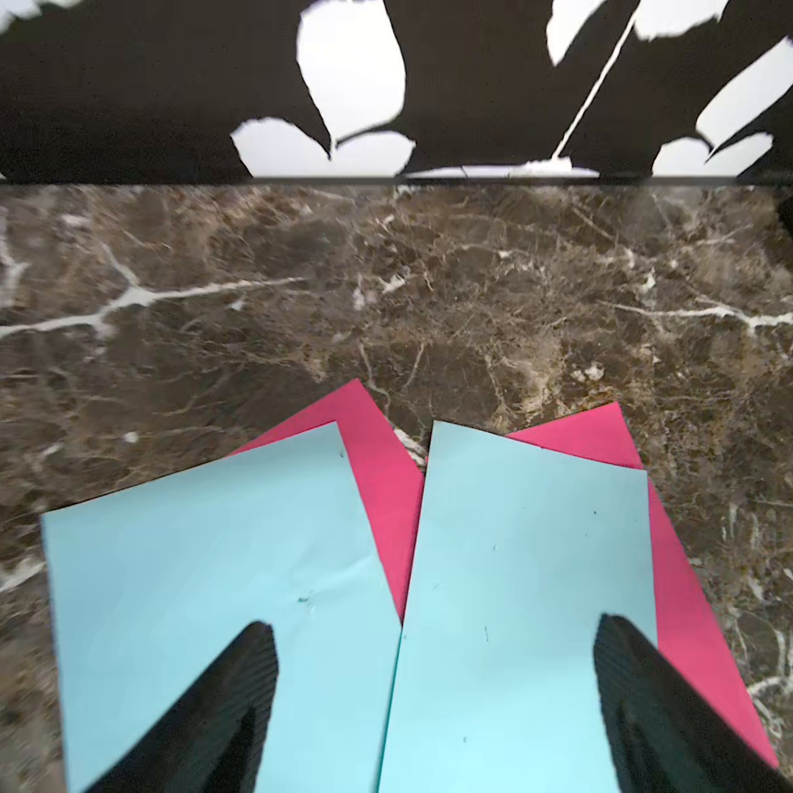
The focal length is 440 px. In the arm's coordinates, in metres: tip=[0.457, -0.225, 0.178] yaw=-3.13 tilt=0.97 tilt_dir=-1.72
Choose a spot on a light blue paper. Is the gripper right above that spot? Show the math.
Light blue paper: at (240, 540)
Spot straight below the gripper: (364, 635)
Error right in the image ≈ -0.068 m
Error up in the image ≈ 0.042 m
Image right, in the arm's axes = (cos(yaw), sin(yaw)) = (cos(-3.13), sin(-3.13)) = (-1.000, -0.012)
Image up, in the arm's axes = (-sin(yaw), cos(yaw)) = (0.012, -1.000)
Move = error right * image right + error up * image up = -0.068 * (-1.000, -0.012) + 0.042 * (0.012, -1.000) = (0.069, -0.041) m
Target = tip + move = (0.457, -0.225) + (0.069, -0.041) = (0.526, -0.266) m
Distance to move = sqrt(0.069^2 + (-0.041)^2) = 0.080 m
Lined up (within 0.02 m)? 0.080 >= 0.02, so no
